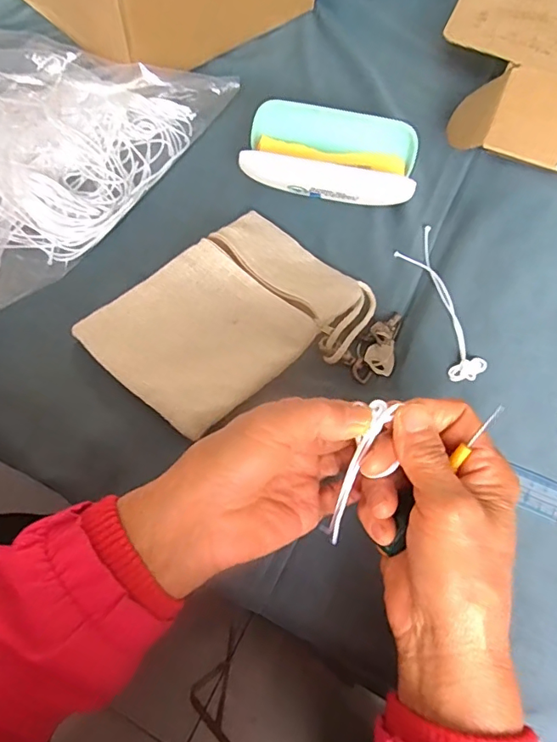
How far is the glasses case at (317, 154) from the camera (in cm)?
46.9
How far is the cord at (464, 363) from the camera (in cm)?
42.5
